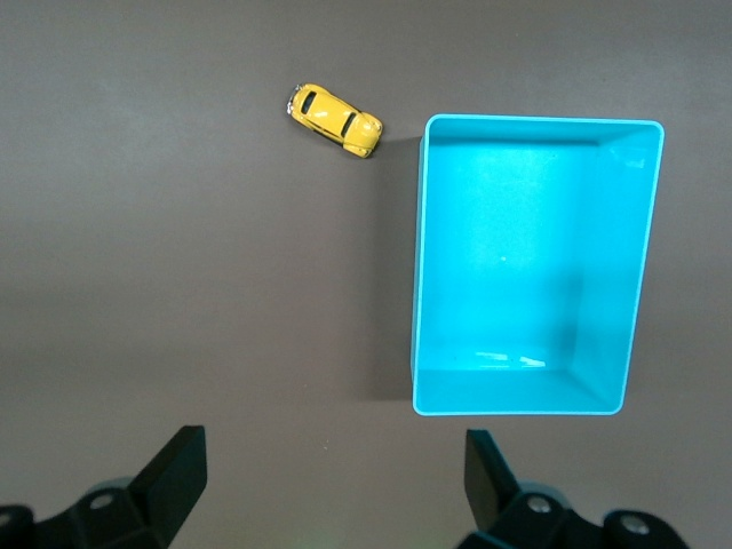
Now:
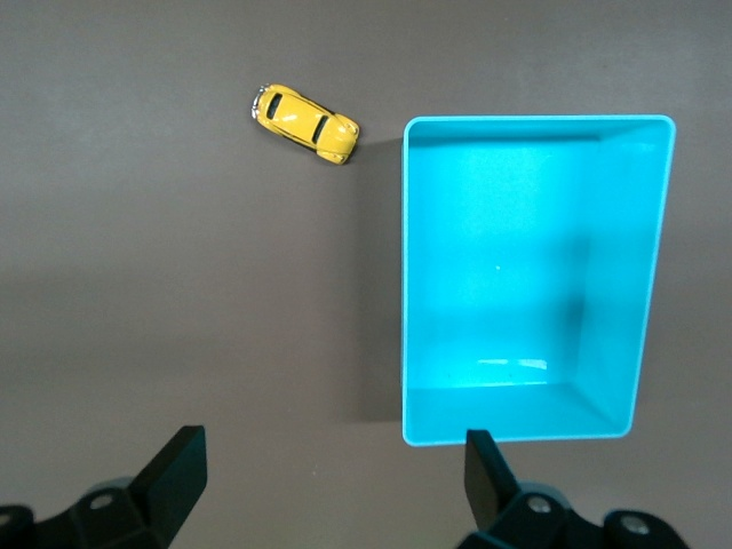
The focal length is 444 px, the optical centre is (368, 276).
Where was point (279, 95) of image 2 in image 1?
[313, 93]
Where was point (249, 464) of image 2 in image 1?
[265, 437]
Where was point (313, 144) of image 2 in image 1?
[341, 138]
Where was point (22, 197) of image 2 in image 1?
[74, 177]
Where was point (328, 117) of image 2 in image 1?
[356, 114]
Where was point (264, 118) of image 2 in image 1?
[299, 113]
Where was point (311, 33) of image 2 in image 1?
[343, 41]
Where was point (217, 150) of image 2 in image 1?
[254, 141]
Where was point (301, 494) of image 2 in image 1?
[312, 468]
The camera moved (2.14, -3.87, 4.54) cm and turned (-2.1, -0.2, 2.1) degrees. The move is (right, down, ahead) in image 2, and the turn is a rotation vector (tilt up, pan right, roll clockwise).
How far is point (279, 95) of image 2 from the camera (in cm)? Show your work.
Same point in image 1: (313, 93)
Lens distortion: small
Without the rotation = (313, 93) rotated by (2.1, 0.2, -2.1) degrees = (307, 76)
Shift in x = 307 − 279 = 28 px
Pixels from centre = 307 − 368 = -61 px
Depth = (focal length × move right − pixels from centre × move ahead) / shift = (444 × 2.14 − (-61) × 4.54) / 28 = (950.16 − (-276.94)) / 28 = 1227.1 / 28 = 43.8 cm
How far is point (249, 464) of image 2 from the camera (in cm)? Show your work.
Same point in image 1: (265, 437)
Lens distortion: small
Without the rotation = (265, 437) rotated by (2.1, 0.2, -2.1) degrees = (274, 422)
Shift in y = 422 − 464 = -42 px
Pixels from centre = 422 − 276 = 146 px
Depth = (focal length × move down − pixels from centre × move ahead) / shift = (444 × (-3.87) − 146 × 4.54) / (-42) = (-1718.28 − 662.84) / (-42) = -2381.12 / (-42) = 56.7 cm
